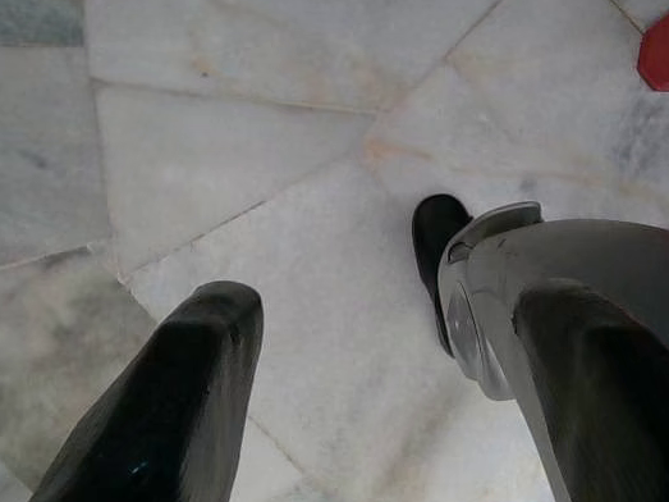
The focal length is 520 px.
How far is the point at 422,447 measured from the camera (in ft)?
2.06

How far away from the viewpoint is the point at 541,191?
58.8 centimetres

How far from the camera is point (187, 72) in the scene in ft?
2.04

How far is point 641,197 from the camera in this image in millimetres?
576

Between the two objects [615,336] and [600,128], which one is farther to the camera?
[600,128]

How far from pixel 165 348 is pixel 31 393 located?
73.7 cm

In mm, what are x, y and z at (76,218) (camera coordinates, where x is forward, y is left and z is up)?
(652, 318, 40)

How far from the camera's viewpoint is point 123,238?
0.65 m

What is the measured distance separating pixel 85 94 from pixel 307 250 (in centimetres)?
32.6

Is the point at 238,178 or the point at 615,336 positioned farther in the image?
the point at 238,178

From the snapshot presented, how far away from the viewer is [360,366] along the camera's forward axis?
62.8 centimetres

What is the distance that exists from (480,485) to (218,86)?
57.9 centimetres

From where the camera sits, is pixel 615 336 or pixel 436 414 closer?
pixel 615 336

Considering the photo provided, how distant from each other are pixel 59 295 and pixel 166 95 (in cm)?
28.5

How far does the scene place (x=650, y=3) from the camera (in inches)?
21.92

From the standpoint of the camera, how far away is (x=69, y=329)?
66.6 centimetres

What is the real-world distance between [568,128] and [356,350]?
35.6cm

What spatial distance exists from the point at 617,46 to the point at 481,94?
156 mm

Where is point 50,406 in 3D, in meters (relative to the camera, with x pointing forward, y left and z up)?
(0.680, 0.370, -0.203)

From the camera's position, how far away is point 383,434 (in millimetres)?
631

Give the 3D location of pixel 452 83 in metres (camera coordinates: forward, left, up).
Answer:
(0.589, -0.134, 0.189)
